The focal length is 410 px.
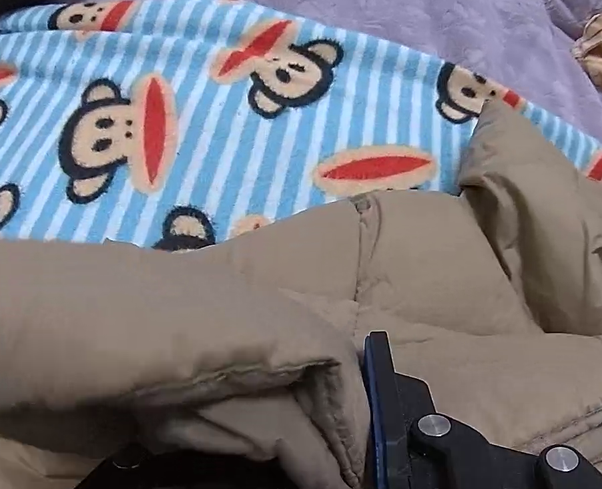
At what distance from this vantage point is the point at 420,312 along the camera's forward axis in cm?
16.1

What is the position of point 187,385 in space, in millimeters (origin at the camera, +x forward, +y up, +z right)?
(67, -24, -20)

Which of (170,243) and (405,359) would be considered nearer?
(405,359)

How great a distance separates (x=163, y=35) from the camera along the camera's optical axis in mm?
237

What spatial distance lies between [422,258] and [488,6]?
34.8 cm

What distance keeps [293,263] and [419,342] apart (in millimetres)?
59

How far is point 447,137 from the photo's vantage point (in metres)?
0.25

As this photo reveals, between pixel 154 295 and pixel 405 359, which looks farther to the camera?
pixel 405 359

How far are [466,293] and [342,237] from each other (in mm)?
59

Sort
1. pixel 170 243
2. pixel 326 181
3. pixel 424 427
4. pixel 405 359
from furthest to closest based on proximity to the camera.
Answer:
pixel 326 181, pixel 170 243, pixel 405 359, pixel 424 427

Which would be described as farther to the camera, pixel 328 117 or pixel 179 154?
pixel 328 117

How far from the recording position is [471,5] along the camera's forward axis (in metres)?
0.33

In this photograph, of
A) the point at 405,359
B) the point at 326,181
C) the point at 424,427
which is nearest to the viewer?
the point at 424,427

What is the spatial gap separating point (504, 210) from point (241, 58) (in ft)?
0.59

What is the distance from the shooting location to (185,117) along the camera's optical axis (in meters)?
0.22

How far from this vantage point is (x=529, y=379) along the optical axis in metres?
0.12

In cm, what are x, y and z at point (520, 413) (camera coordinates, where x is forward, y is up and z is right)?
(10.6, -5.3, 6.6)

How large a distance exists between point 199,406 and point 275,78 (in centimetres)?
21.6

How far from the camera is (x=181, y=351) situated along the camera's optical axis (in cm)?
6.8

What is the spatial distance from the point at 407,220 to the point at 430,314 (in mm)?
42

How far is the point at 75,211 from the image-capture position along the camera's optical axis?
18.6 centimetres

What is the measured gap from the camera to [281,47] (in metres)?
0.25

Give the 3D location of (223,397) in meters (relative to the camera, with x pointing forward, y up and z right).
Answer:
(0.073, -0.028, -0.015)
